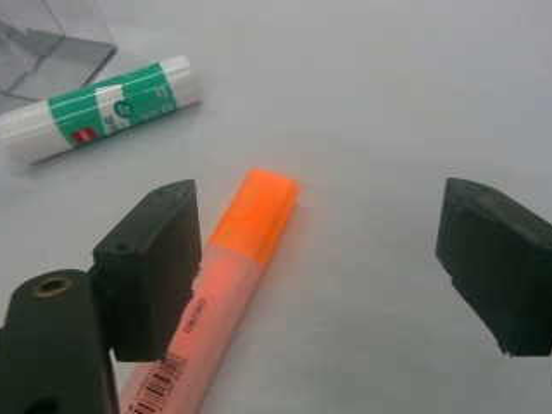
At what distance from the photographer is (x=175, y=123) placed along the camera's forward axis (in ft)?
0.68

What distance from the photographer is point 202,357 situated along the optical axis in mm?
128

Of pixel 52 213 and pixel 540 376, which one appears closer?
pixel 540 376

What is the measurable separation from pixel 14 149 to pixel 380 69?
0.20 m

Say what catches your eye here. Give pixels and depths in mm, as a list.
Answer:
- orange highlighter [235,250]: 144 mm

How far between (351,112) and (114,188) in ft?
0.41

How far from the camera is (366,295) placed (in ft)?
0.48

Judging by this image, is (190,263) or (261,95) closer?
(190,263)

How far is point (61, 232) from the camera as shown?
0.17 m

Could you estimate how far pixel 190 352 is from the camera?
0.13 m

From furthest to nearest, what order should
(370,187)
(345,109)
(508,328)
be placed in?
(345,109) → (370,187) → (508,328)

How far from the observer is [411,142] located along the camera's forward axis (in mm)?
185

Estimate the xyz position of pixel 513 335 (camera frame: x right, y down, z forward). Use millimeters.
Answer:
(48, 26, 73)

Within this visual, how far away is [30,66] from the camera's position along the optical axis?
21.5cm

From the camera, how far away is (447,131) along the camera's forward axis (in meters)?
0.19

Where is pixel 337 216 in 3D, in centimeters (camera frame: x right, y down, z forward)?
(2.8, 0.4, 16.7)

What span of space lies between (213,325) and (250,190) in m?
0.06

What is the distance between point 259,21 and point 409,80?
109 mm
